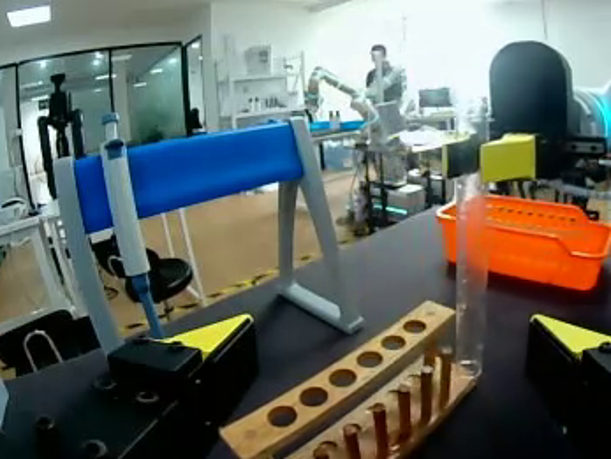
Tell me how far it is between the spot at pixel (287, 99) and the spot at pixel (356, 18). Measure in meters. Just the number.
1.91
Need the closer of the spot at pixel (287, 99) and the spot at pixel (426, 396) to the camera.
spot at pixel (426, 396)
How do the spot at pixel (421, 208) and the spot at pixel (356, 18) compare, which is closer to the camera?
spot at pixel (421, 208)
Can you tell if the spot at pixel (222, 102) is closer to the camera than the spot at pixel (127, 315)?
Nope
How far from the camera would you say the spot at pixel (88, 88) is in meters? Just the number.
4.69
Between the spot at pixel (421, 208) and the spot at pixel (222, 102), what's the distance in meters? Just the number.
3.11
